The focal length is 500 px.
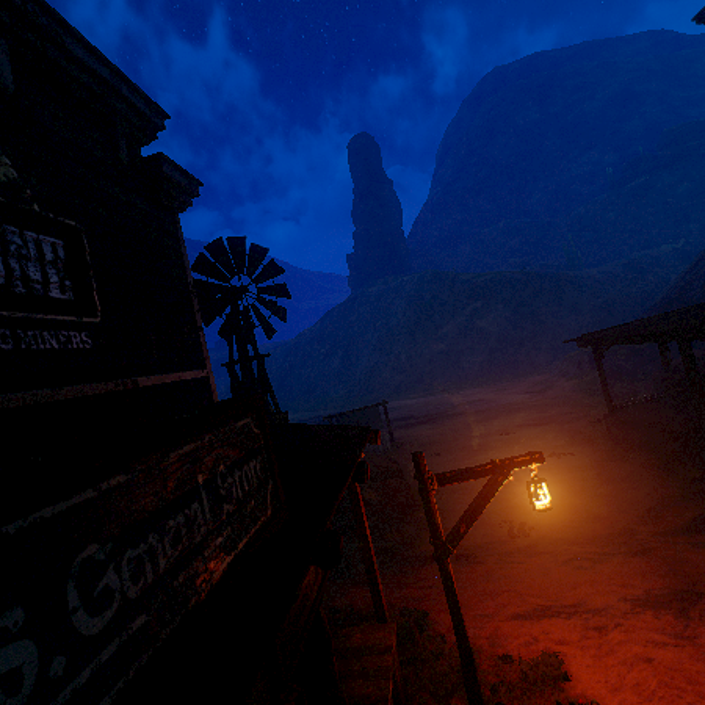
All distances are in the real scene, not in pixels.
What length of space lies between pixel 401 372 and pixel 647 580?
43.1 meters

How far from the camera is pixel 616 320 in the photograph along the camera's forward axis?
47.5 metres

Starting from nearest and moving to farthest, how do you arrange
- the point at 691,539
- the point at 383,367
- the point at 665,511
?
the point at 691,539 → the point at 665,511 → the point at 383,367

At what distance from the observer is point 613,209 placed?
73797mm

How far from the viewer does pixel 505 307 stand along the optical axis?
4970cm

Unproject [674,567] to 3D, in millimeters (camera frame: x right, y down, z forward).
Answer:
(5561, 3732, 9375)

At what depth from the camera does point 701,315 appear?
13623mm

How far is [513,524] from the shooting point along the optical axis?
12.7 meters

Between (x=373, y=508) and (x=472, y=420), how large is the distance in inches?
582

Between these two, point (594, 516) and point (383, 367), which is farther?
point (383, 367)

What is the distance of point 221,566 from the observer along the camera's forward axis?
244 centimetres

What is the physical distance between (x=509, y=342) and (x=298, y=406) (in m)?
27.5

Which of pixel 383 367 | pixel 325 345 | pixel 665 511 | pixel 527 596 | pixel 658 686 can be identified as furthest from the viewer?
pixel 325 345

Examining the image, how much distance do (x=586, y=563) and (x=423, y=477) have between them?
5525 mm

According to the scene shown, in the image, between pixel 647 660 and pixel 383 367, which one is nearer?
pixel 647 660

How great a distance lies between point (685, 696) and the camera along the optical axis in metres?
6.48

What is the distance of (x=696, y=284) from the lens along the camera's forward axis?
33.2 m

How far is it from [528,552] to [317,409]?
44.6 metres

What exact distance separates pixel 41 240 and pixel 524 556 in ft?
34.5

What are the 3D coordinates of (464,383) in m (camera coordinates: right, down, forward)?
(9.93, 2.69, 46.29)

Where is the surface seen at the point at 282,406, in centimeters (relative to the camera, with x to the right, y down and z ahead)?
(-930, 703, 6550)

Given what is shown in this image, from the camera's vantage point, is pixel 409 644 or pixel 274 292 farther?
pixel 274 292

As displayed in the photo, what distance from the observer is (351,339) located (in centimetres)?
6793
